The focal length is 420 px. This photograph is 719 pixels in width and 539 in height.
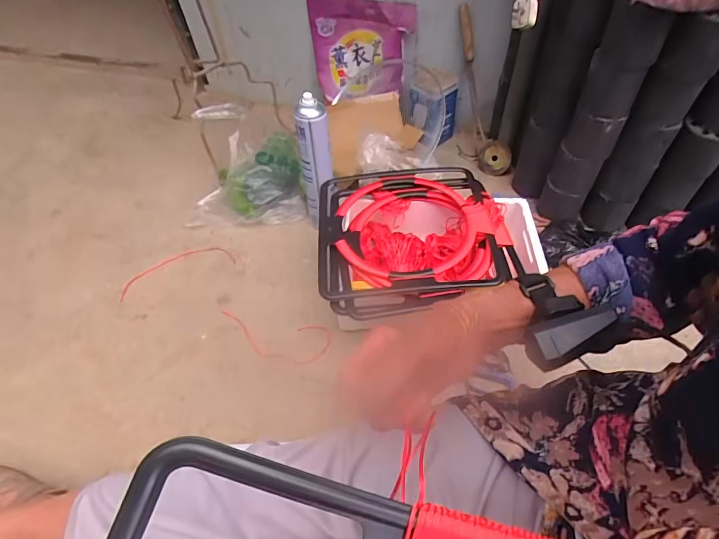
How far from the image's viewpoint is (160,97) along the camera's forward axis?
66.76 inches

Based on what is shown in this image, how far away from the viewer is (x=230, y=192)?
105.7 cm

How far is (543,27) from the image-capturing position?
0.859 metres

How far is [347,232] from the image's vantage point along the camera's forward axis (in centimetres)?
83.2

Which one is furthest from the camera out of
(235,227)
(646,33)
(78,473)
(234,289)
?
(235,227)

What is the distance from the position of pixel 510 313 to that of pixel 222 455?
234mm

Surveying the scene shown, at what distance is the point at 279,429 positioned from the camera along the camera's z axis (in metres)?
0.766

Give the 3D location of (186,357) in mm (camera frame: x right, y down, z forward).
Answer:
(-327, 171, 840)

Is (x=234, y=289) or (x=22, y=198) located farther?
(x=22, y=198)

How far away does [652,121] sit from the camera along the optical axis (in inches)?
30.74

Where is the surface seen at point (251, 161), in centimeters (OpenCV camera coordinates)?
(-26.0, -26.6, 109.1)

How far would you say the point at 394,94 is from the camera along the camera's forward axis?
3.947 ft

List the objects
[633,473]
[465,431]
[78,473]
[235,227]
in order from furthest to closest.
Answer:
[235,227]
[78,473]
[465,431]
[633,473]

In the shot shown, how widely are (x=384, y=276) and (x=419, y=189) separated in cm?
25.5

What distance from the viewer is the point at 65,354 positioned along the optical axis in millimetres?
863

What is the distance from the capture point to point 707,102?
0.724 m

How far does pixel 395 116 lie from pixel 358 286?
26.04 inches

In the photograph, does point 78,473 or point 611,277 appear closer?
point 611,277

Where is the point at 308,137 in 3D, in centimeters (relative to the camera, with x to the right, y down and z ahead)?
(-10.0, -26.8, 88.6)

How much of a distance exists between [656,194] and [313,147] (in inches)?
29.71

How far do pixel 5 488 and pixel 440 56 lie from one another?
1279 millimetres

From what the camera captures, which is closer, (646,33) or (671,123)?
(646,33)

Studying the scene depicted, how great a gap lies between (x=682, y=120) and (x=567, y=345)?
0.744 m
